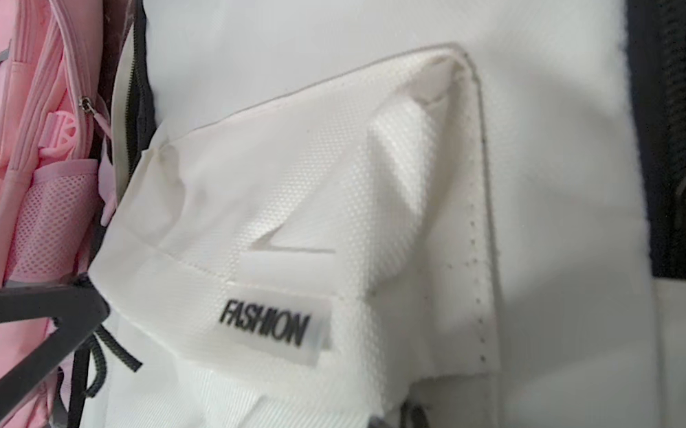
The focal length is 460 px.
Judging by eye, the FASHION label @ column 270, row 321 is 5.1 inches from the camera.
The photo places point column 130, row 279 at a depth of 7.7 inches.
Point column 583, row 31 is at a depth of 3.7 inches.
